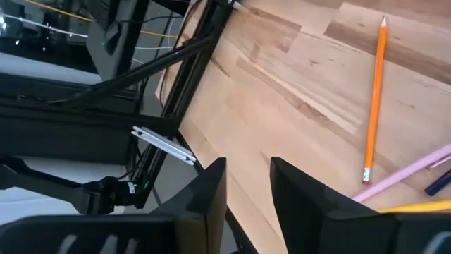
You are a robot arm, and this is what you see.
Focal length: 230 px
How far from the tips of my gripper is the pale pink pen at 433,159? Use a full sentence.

The pale pink pen at 433,159 is located 20.8 centimetres from the end effector's fingertips.

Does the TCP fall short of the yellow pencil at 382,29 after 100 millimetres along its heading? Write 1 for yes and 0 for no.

1

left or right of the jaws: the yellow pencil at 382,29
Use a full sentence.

To bring the tool in line with the yellow pencil at 382,29, nudge it right.

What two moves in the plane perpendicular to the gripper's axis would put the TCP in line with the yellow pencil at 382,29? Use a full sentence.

To center the yellow pencil at 382,29 on the tool axis, the gripper moves 16.2 centimetres right and 7.0 centimetres up.

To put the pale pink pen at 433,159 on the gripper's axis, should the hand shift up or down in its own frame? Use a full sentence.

In the end effector's frame, pointing straight at the pale pink pen at 433,159 requires the gripper to move down.

